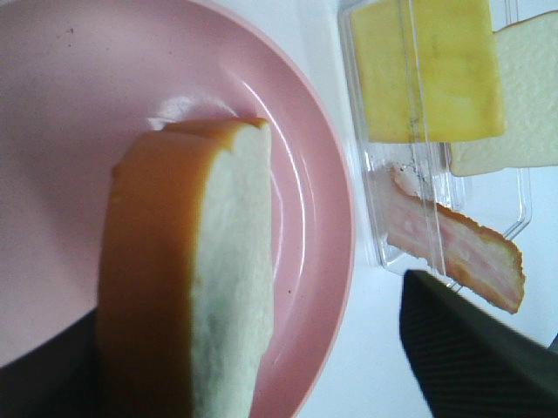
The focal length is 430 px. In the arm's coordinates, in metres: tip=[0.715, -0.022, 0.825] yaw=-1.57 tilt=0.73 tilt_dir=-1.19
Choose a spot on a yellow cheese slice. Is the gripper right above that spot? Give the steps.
Yellow cheese slice: at (456, 43)
Going straight down, the gripper lands at: (143, 243)
Gap right in the image ≈ 0.132 m
Gap up in the image ≈ 0.093 m
Image right, in the arm's axes = (cos(yaw), sin(yaw)) = (cos(-1.57), sin(-1.57)) = (0.001, -1.000)
Image up, in the arm's axes = (-sin(yaw), cos(yaw)) = (1.000, 0.001)
Move = gap right × image right + gap up × image up = 0.132 × (0.001, -1.000) + 0.093 × (1.000, 0.001) = (0.093, -0.132) m
New position = tip + move = (0.715, -0.022) + (0.093, -0.132) = (0.808, -0.154) m
Length of the move = √(0.093² + (-0.132)²) = 0.161 m
Lined up (within 0.02 m)? 0.161 ≥ 0.02, so no
